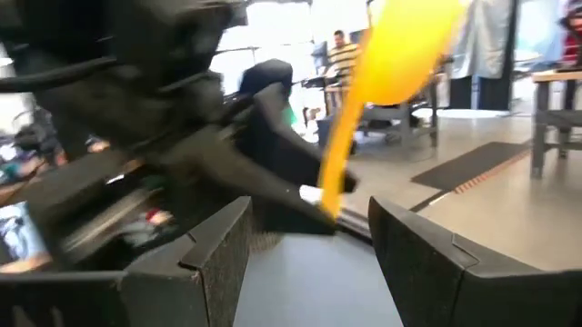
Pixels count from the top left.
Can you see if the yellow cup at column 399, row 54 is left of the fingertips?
Nope.

